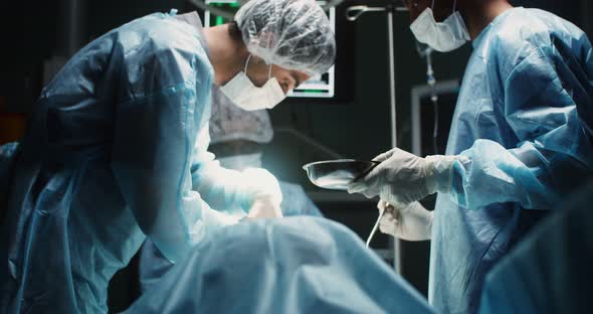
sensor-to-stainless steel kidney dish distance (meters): 2.0
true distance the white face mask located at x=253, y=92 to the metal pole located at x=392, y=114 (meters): 0.5
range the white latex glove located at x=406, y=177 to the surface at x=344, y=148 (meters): 1.3
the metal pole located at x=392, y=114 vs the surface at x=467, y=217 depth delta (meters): 0.6
